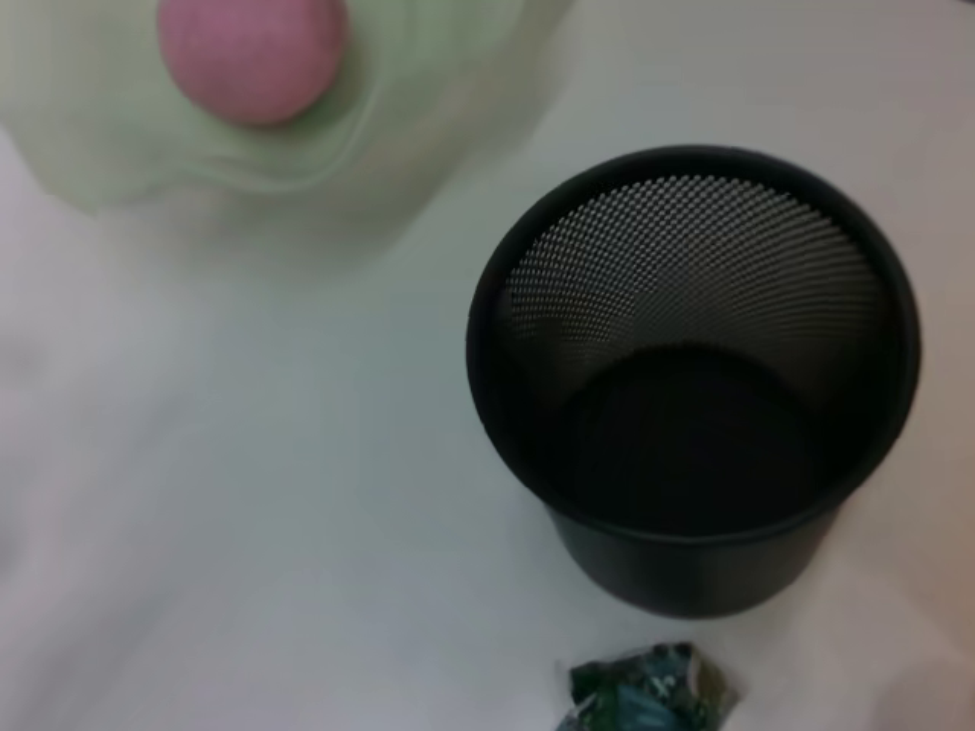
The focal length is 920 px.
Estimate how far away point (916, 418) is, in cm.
26.1
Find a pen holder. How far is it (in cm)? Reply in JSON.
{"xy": [692, 383], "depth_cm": 27.1}
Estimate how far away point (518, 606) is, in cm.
25.9
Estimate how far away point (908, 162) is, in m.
0.293
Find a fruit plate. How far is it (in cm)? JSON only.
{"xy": [108, 153], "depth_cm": 34.6}
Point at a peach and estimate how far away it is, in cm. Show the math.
Location: (250, 55)
Opposite edges: (165, 63), (338, 63)
Span in the image = 338 - 165 = 173 px
Real span: about 5.5 cm
Distance = focal length * real span / span in the image = 920 * 5.5 / 173 = 29.2 cm
